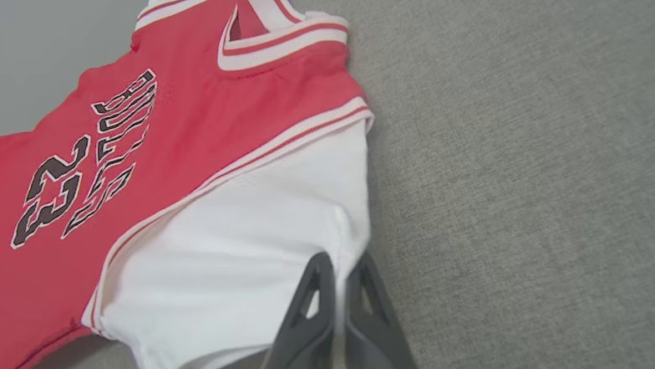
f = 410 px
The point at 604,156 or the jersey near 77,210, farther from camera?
the jersey near 77,210
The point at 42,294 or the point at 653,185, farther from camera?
the point at 42,294
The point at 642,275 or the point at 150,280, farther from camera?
the point at 150,280
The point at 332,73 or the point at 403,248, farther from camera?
the point at 332,73
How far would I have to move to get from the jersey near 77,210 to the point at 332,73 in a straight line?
18.2 cm
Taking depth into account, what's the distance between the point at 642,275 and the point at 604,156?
4.0 cm
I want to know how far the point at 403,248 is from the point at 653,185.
8.1 cm
